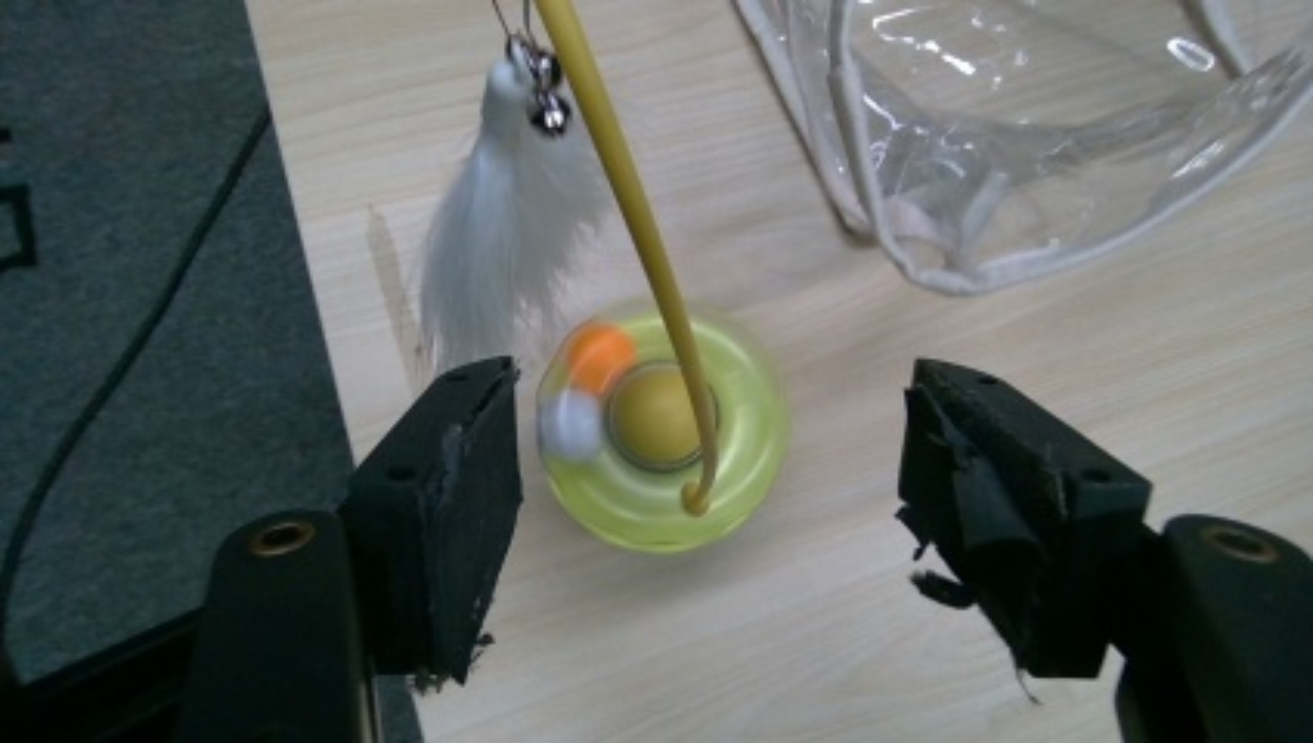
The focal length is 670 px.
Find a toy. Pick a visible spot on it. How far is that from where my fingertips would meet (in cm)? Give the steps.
Where the fingertips would meet: pixel (713, 416), depth ~ 11.4 cm
Toy: pixel (658, 428), depth ~ 21.7 cm
Ahead = object depth - fingertip depth = 21.7 - 11.4 = 10.3 cm
Right of the fingertips ~ -0.9 cm
Down from the fingertips ~ 1.1 cm
Total distance = sqrt(ahead**2 + right**2 + down**2) = sqrt(10.3**2 + (-0.9)**2 + 1.1**2) = 10.4 cm
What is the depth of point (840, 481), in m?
0.283
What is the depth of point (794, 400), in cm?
28.8
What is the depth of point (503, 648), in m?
0.254
